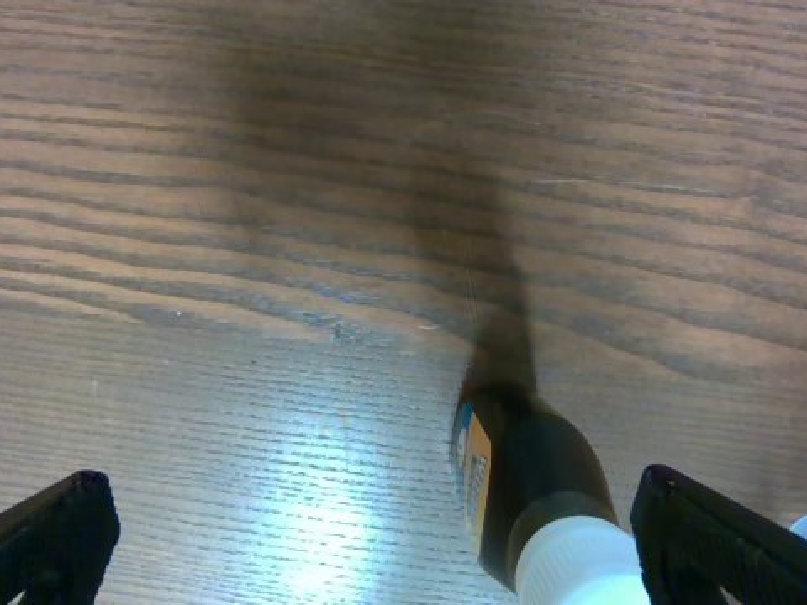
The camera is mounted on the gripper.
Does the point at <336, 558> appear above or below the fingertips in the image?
Below.
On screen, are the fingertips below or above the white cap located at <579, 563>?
Above.
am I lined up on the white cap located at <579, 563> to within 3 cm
Nope.
